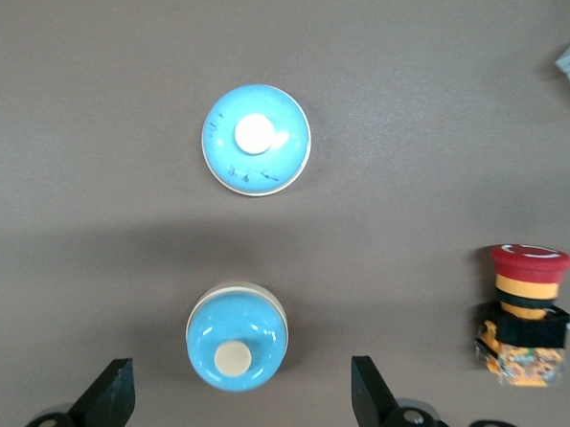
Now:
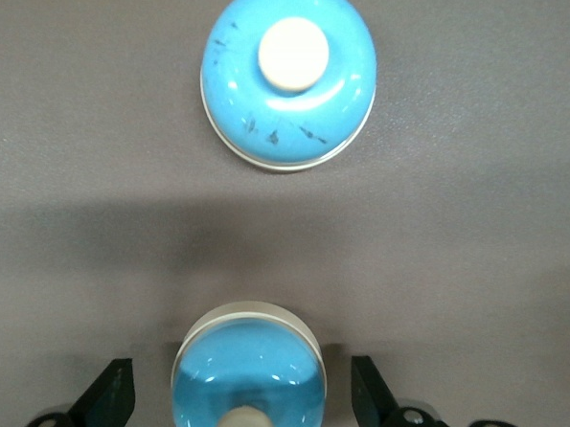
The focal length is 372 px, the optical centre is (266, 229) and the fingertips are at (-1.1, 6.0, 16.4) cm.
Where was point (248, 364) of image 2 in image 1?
[235, 318]
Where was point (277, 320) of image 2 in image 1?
[255, 292]
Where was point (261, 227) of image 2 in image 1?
[242, 232]
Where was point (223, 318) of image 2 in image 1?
[219, 291]
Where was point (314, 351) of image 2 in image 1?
[279, 312]
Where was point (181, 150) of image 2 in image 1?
[190, 183]
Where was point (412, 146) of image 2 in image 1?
[339, 177]
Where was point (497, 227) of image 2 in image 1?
[397, 228]
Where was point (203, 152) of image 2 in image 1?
[204, 184]
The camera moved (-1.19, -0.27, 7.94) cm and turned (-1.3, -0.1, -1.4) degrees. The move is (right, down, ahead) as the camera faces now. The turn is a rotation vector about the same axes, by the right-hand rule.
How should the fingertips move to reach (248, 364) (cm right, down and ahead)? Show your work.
In image 1: (235, 318)
Lens distortion: small
Corrected for the turn = (235, 318) rotated by (1.3, 0.1, 1.4) degrees = (234, 308)
Disparity in y = 308 - 364 = -56 px
Pixels from centre = 308 - 229 = 79 px
Depth = (focal length * move down - pixels from centre * move ahead) / disparity = (372 * (-0.27) - 79 * 7.94) / (-56) = (-100.44 - 627.26) / (-56) = -727.7 / (-56) = 13.0 cm
Right of the camera = (x - centre x) * depth / focal length = (248 - 266) * 13.0 / 372 = -0.6 cm
Down from the camera = (y - centre y) * depth / focal length = (364 - 229) * 13.0 / 372 = 4.7 cm
Offset = (right, down, depth) - fingertips = (-0.6, 4.7, 13.0) - (-1.1, 6.0, 16.4) = (0.5, -1.3, -3.4) cm
Between the fingers? maybe
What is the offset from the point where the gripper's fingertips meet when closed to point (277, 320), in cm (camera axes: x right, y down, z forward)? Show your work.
In image 1: (255, 292)
Lens distortion: small
Corrected for the turn = (255, 292) rotated by (1.3, 0.1, 1.4) degrees = (254, 283)
Disparity in y = 283 - 320 = -37 px
Pixels from centre = 283 - 229 = 54 px
Depth = (focal length * move down - pixels from centre * move ahead) / disparity = (372 * (-0.27) - 54 * 7.94) / (-37) = (-100.44 - 428.76) / (-37) = -529.2 / (-37) = 14.3 cm
Right of the camera = (x - centre x) * depth / focal length = (277 - 266) * 14.3 / 372 = 0.4 cm
Down from the camera = (y - centre y) * depth / focal length = (320 - 229) * 14.3 / 372 = 3.5 cm
Offset = (right, down, depth) - fingertips = (0.4, 3.5, 14.3) - (-1.1, 6.0, 16.4) = (1.5, -2.5, -2.1) cm
Between the fingers? no
